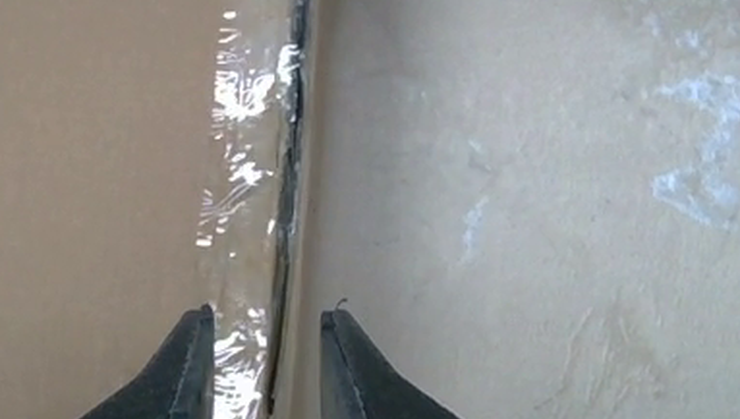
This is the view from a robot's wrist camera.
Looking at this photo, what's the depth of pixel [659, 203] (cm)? 31.4cm
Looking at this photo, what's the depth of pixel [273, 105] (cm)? 25.8cm
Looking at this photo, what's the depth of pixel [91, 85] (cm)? 26.4cm
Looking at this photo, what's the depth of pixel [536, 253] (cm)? 31.1cm
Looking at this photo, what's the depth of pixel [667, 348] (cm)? 30.3cm
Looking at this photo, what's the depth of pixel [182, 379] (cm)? 11.3cm
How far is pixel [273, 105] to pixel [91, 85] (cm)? 6.1cm
